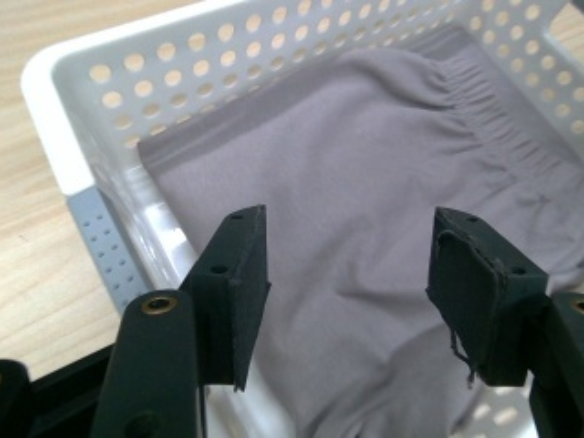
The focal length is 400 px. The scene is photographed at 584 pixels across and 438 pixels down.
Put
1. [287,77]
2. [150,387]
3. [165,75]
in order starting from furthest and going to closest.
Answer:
[287,77]
[165,75]
[150,387]

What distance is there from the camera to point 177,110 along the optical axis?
21.3 centimetres

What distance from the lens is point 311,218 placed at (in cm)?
21.4

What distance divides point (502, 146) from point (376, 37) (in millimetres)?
111

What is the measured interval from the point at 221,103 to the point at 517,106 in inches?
7.98

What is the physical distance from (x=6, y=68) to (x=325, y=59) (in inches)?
7.79

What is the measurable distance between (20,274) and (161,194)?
0.08 metres

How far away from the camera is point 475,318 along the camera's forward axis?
0.08 metres

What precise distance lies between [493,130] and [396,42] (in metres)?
0.09

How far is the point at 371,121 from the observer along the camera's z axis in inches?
9.42

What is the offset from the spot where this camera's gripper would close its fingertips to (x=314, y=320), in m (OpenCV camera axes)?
(-0.006, 0.043, 0.083)

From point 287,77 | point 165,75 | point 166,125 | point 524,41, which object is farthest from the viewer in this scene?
point 524,41

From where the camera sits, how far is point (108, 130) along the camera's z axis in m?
0.20

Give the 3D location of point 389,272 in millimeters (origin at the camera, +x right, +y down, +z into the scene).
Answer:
(52, 29, 208)

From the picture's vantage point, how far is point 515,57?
0.27 meters

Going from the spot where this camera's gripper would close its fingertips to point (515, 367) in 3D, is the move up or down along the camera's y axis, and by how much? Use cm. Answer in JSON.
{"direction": "down", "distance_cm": 2.2}

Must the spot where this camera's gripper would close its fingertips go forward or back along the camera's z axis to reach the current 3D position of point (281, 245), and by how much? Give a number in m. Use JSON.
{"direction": "forward", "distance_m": 0.096}

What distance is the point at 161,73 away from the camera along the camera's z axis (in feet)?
0.62

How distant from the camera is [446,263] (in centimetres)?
9.5

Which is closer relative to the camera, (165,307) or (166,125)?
(165,307)

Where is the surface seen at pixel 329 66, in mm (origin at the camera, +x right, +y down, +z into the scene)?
(23, -94, 244)

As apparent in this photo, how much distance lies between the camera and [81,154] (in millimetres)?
142

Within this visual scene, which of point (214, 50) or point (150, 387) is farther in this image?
point (214, 50)

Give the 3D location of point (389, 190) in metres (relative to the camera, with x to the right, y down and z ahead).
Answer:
(0.056, -0.016, 0.226)

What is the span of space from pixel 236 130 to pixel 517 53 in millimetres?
206

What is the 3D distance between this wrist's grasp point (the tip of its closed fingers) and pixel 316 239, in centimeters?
9.8

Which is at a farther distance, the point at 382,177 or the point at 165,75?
the point at 382,177
